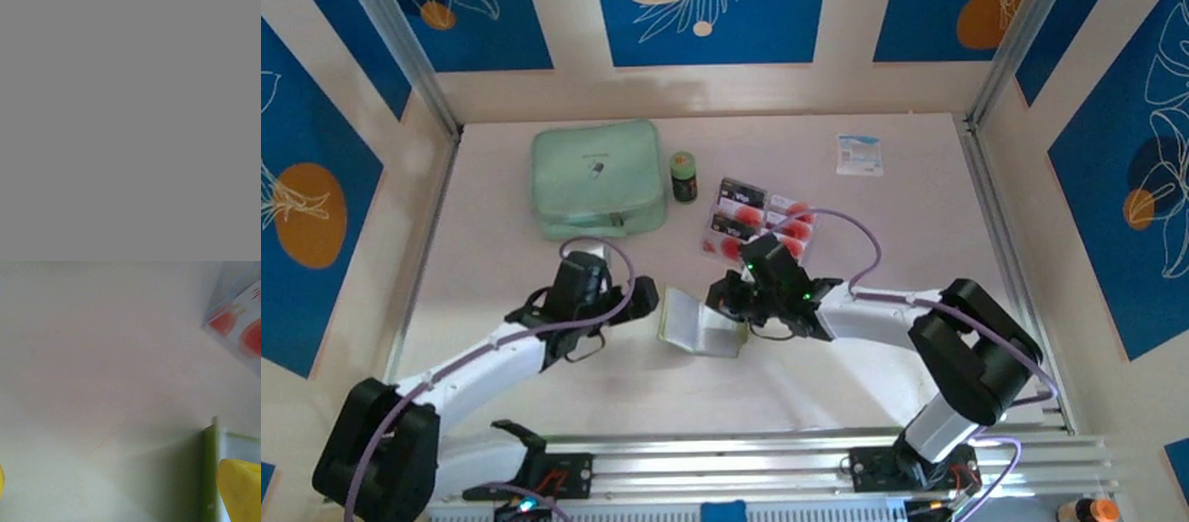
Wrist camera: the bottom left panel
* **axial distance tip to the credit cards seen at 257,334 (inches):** 5.9
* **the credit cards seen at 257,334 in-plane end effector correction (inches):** right by 5.9, then up by 1.2
